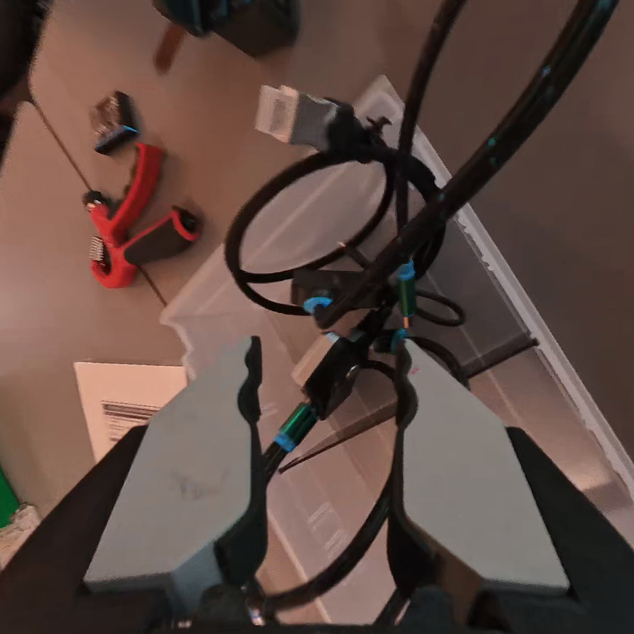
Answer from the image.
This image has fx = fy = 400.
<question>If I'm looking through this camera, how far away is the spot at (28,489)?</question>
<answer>70.2 centimetres</answer>
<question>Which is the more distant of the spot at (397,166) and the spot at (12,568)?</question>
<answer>The spot at (397,166)</answer>
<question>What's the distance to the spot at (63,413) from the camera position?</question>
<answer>59.7 centimetres</answer>
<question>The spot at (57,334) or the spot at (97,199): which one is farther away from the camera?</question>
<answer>The spot at (57,334)</answer>
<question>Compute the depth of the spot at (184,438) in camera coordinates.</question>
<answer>8.6 centimetres</answer>
